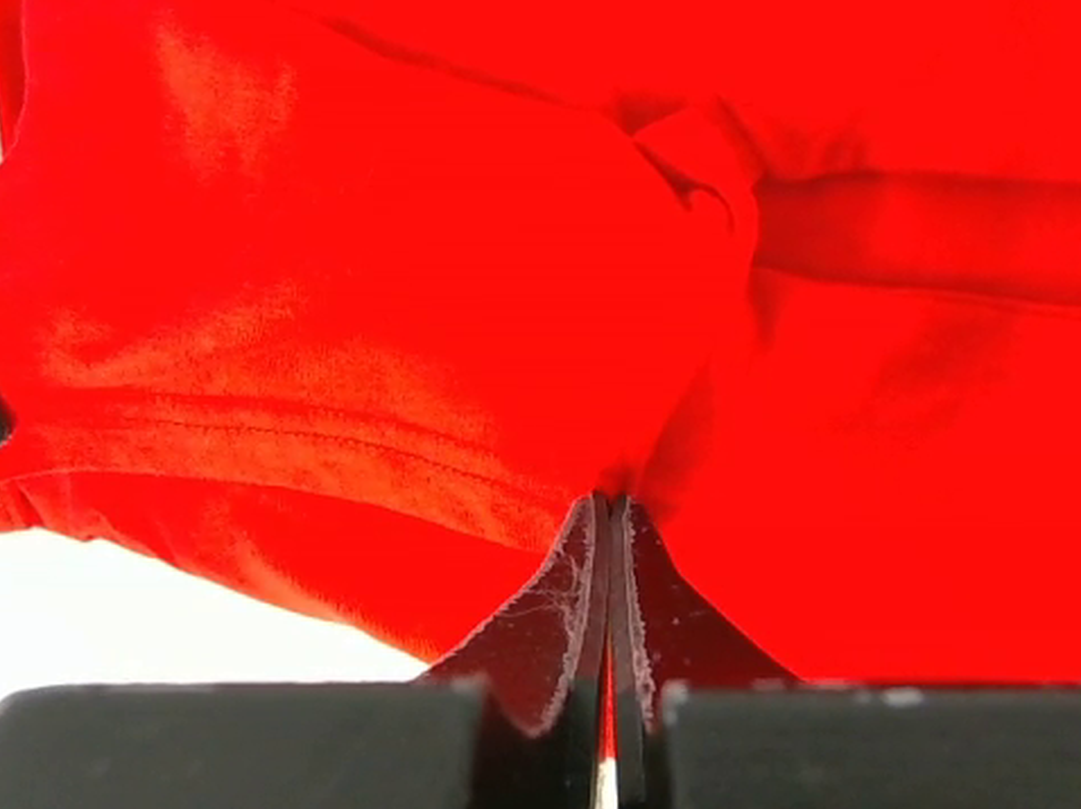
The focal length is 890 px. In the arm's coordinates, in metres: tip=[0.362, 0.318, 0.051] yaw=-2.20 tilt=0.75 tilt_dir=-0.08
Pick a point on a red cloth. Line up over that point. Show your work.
Red cloth: at (876, 213)
Going straight down, the gripper lands at: (669, 476)
Error right in the image ≈ 0.035 m
Error up in the image ≈ 0.050 m
Image right, in the arm's axes = (cos(yaw), sin(yaw)) = (cos(-2.20), sin(-2.20)) = (-0.589, -0.808)
Image up, in the arm's axes = (-sin(yaw), cos(yaw)) = (0.808, -0.589)
Move = error right · image right + error up · image up = 0.035 · (-0.589, -0.808) + 0.050 · (0.808, -0.589) = (0.020, -0.058) m
New position = tip + move = (0.362, 0.318) + (0.020, -0.058) = (0.382, 0.260) m
Length of the move = √(0.020² + (-0.058)²) = 0.061 m
Lined up to begin with (within 0.02 m)? 0.061 ≥ 0.02, so no
